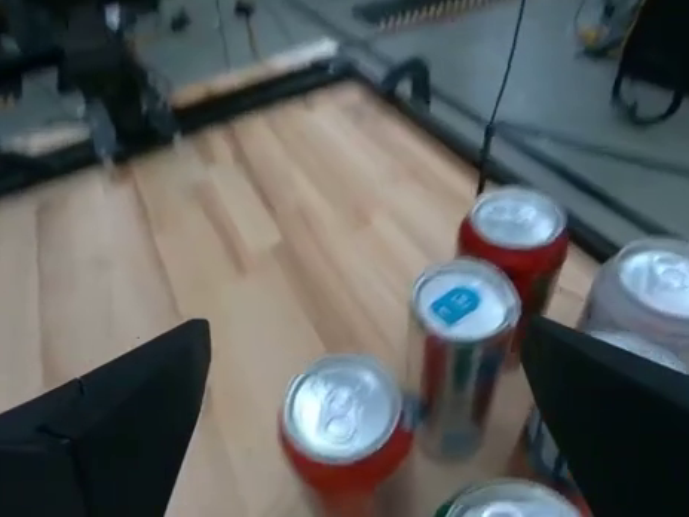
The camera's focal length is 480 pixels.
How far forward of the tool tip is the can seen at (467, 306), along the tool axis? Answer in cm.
About 11.2 cm
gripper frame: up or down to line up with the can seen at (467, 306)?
Down
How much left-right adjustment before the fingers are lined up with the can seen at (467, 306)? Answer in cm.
5.7 cm right
